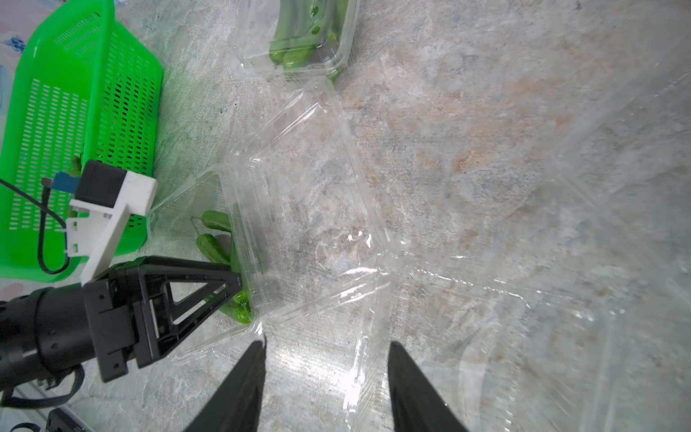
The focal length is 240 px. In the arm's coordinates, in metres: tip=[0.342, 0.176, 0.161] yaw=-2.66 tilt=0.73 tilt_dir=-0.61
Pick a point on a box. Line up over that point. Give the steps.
Box: at (186, 202)
Spot straight below the gripper: (390, 300)
Error right in the image: about -0.287 m
Error up in the image: about 0.111 m
Image right, in the arm's axes = (cos(yaw), sin(yaw)) = (cos(-2.66), sin(-2.66)) = (-0.886, -0.463)
Image up, in the arm's axes = (-sin(yaw), cos(yaw)) = (0.463, -0.886)
Move = error right * image right + error up * image up = -0.287 * (-0.886, -0.463) + 0.111 * (0.463, -0.886) = (0.306, 0.035) m
Goal = tip + move = (0.342, 0.176) + (0.306, 0.035) = (0.648, 0.211) m
Length of the move = sqrt(0.306^2 + 0.035^2) = 0.308 m
Lined up before moving (within 0.02 m)? 0.308 >= 0.02, so no
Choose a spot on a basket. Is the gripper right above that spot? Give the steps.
Basket: at (123, 112)
Spot straight below the gripper: (390, 300)
Error right in the image: about -0.352 m
Error up in the image: about 0.223 m
Image right, in the arm's axes = (cos(yaw), sin(yaw)) = (cos(-2.66), sin(-2.66)) = (-0.886, -0.463)
Image up, in the arm's axes = (-sin(yaw), cos(yaw)) = (0.463, -0.886)
Move = error right * image right + error up * image up = -0.352 * (-0.886, -0.463) + 0.223 * (0.463, -0.886) = (0.415, -0.035) m
Goal = tip + move = (0.342, 0.176) + (0.415, -0.035) = (0.757, 0.141) m
Length of the move = sqrt(0.415^2 + (-0.035)^2) = 0.416 m
Lined up (within 0.02 m)? 0.416 >= 0.02, so no
